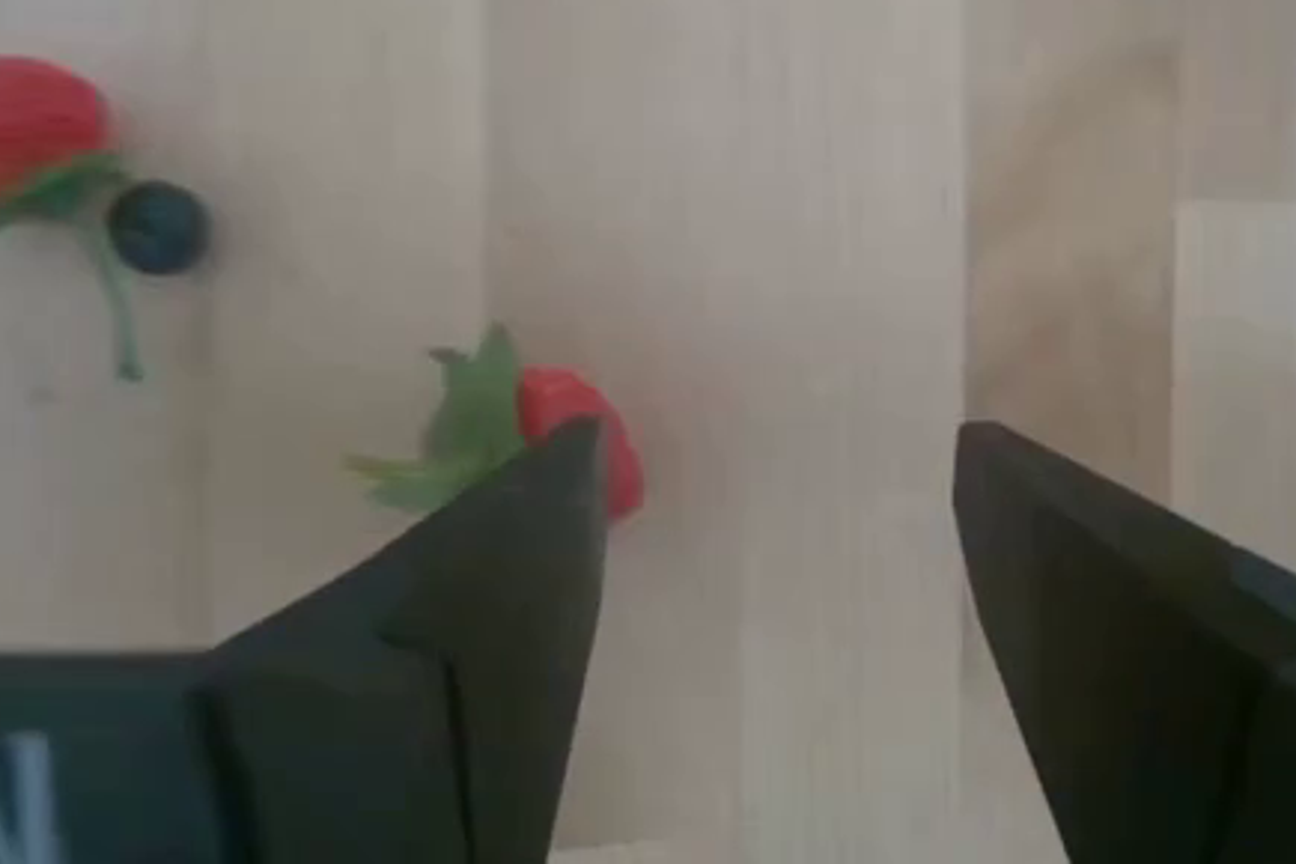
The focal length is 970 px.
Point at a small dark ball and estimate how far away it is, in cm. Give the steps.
Pixel: (159, 218)
Endpoints: (157, 183), (157, 272)
Size in the image = 272 - 183 = 89 px
Real size ≈ 1.5 cm
Distance from the camera = focal length * real size / size in the image = 970 * 1.5 / 89 = 16.3 cm
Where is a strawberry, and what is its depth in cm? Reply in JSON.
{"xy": [507, 403], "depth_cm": 17.9}
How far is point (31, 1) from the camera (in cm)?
16.2
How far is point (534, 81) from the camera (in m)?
0.180
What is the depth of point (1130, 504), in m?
0.085
